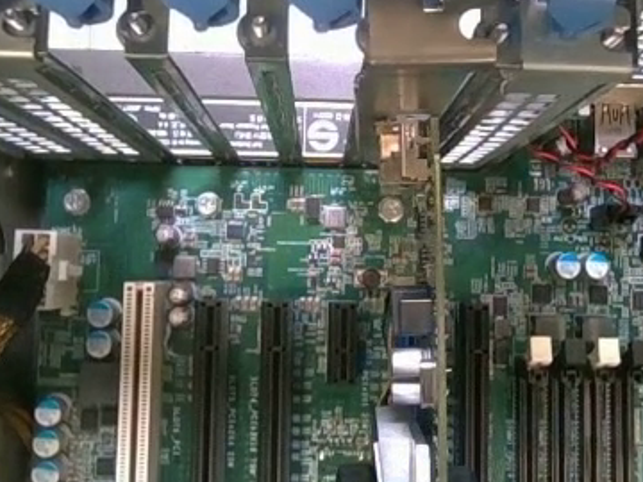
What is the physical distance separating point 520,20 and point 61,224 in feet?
0.537

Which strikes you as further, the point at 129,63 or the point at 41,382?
the point at 41,382

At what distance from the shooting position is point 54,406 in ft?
0.710

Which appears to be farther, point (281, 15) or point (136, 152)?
point (136, 152)

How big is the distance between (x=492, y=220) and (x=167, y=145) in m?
0.105

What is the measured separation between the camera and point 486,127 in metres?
0.161

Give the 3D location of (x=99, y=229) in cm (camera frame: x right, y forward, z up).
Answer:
(-7.1, 22.8, 0.4)

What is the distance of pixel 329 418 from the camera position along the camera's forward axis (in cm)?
22.3

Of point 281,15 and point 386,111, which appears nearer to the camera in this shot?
point 281,15

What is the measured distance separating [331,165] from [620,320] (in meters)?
0.107

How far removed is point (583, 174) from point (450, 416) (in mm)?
86

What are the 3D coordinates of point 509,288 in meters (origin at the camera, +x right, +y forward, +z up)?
(0.061, 0.226, -0.015)

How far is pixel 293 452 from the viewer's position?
0.731ft

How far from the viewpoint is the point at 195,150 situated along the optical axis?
21.0cm

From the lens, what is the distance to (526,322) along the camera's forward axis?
22.6 centimetres

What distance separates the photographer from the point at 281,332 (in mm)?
223

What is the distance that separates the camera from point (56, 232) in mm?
207
